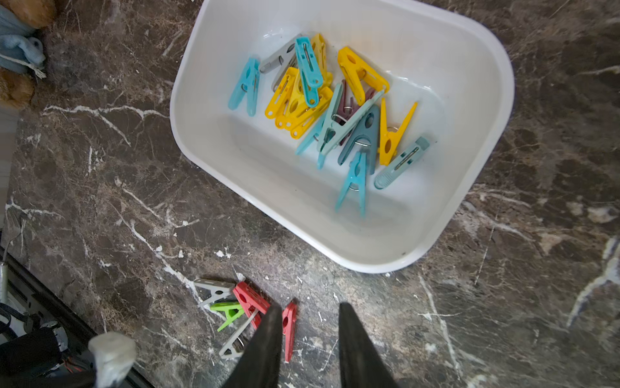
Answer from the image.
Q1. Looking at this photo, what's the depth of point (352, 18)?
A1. Looks like 17.0 cm.

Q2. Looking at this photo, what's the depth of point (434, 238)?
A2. Looks like 13.6 cm.

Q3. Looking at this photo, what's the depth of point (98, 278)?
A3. Looks like 34.1 cm.

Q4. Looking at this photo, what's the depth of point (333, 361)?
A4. Looks like 22.5 cm.

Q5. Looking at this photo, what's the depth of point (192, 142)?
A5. Looks like 20.6 cm.

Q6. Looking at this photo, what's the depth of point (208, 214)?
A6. Looks like 27.1 cm.

